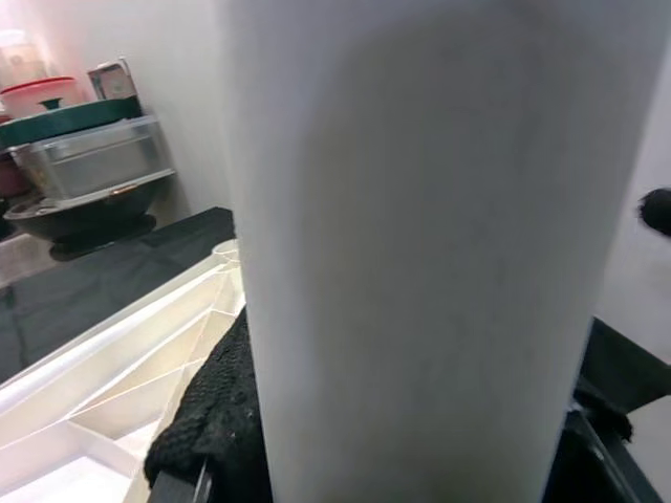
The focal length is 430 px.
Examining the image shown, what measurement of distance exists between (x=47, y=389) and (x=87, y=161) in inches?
26.91

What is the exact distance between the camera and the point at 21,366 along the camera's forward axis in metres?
0.499

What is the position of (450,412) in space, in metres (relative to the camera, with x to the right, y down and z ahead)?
(0.015, 0.022, 0.058)

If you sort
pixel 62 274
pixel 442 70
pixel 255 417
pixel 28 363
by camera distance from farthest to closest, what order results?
1. pixel 62 274
2. pixel 28 363
3. pixel 255 417
4. pixel 442 70

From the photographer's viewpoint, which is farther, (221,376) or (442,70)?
(221,376)

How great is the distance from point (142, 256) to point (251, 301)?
836mm

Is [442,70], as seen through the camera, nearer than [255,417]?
Yes

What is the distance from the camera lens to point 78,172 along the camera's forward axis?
934 millimetres

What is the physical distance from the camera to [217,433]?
61mm

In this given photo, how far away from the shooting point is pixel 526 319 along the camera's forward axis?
0.174ft

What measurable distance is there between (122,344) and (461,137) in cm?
51.7

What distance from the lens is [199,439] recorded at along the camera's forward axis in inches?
2.36

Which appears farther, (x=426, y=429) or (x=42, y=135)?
(x=42, y=135)

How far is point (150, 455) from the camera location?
0.060m

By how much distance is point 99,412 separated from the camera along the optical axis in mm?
353

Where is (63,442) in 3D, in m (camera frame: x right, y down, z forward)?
(-0.217, 0.152, 0.336)

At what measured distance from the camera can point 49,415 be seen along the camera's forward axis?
1.226 ft

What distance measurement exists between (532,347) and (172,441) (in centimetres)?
5.1

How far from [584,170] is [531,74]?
0.012 m

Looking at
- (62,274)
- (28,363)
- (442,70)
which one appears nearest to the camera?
(442,70)

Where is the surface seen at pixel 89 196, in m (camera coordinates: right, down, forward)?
(-0.554, -0.121, 0.948)

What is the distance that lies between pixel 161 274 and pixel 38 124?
0.479 m

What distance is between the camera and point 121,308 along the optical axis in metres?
0.609
